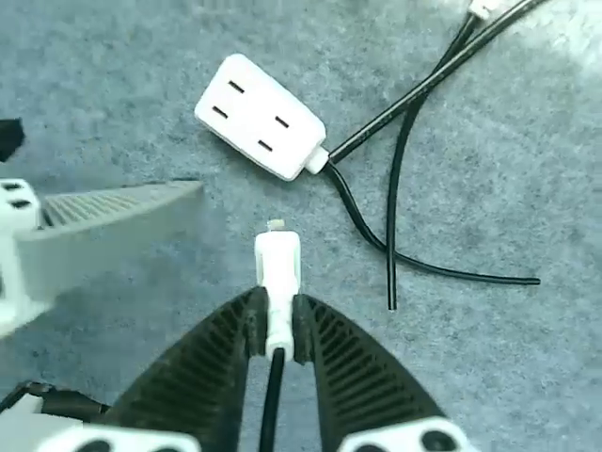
(1) What's the depth to the grey carpet at <113, 75>?
[A] 18.3 cm
[B] 11.5 cm
[C] 29.1 cm
[D] 7.2 cm
Solution: [A]
(2) Looking from the camera, how much further away is the white rectangular plastic outlet block at <261, 117> than the small white two-prong plug at <278, 256>?
[A] 2.9 cm
[B] 1.7 cm
[C] 0.6 cm
[D] 1.0 cm
Solution: [A]
(3) How much more remote from the camera is the point at <224, 228> than the point at <322, 387>?
[A] 7.0 cm
[B] 11.4 cm
Solution: [B]
(4) How far away from the viewer does the point at <403, 389> sit?
[A] 4.4 cm
[B] 8.9 cm
[C] 2.2 cm
Solution: [B]
(5) For this image, determine the depth of the point at <519, 254>.
[A] 9.5 cm
[B] 4.4 cm
[C] 20.6 cm
Solution: [C]
(6) From this vantage point, how far off is the point at <89, 158>?
[A] 11.1 cm
[B] 6.3 cm
[C] 19.6 cm
[D] 34.5 cm
Solution: [C]
